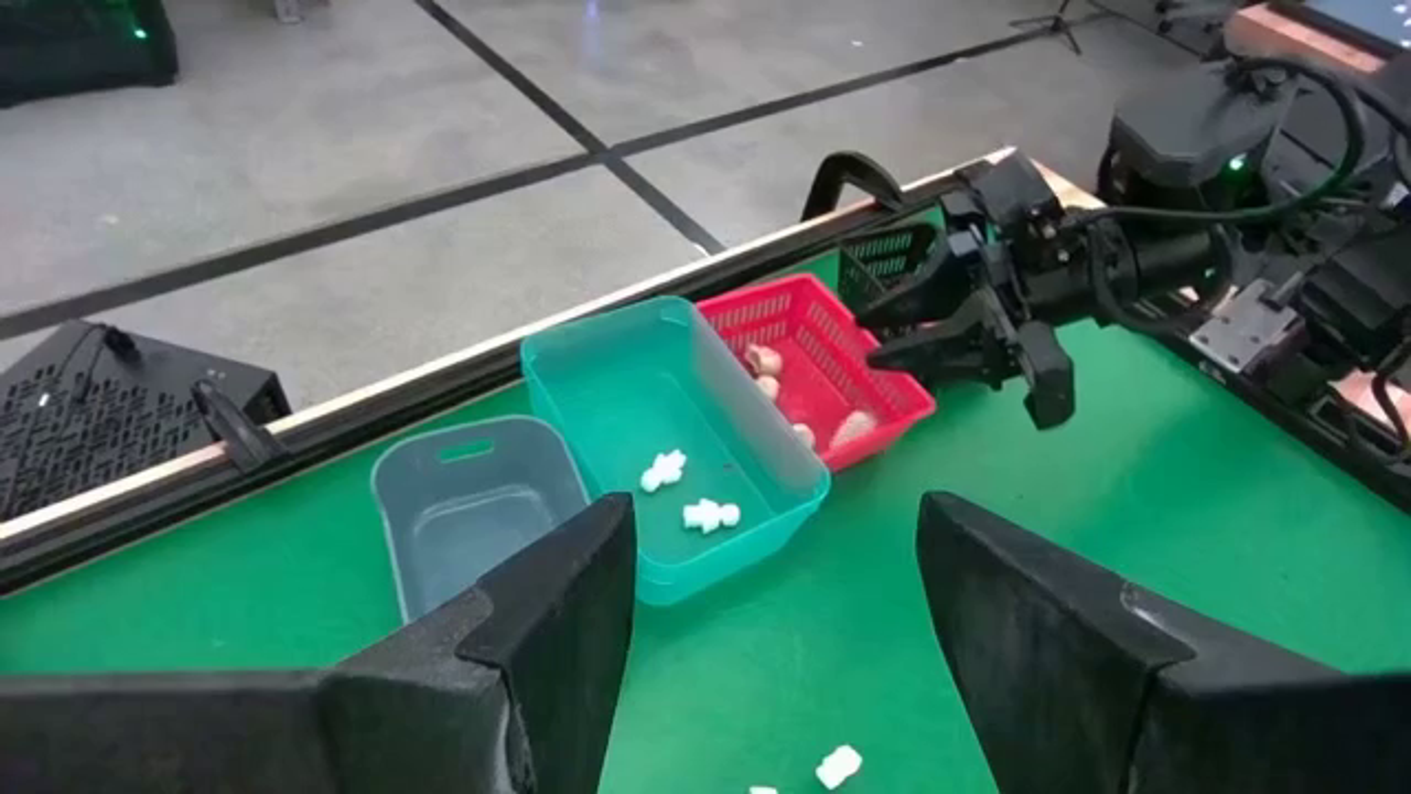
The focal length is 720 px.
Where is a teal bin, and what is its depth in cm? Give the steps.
Location: (644, 389)
Edges: (609, 313), (750, 565)
Apparent size = √((750 − 609)² + (565 − 313)²) = 289 px
Physical size ≈ 19.4 cm
Distance from the camera = focal length × physical size ÷ apparent size = 720 × 19.4 ÷ 289 = 48.3 cm
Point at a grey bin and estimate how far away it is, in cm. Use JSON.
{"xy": [477, 486], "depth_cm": 43.5}
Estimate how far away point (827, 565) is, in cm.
46.1
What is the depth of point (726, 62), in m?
2.94
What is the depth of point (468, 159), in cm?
216.1
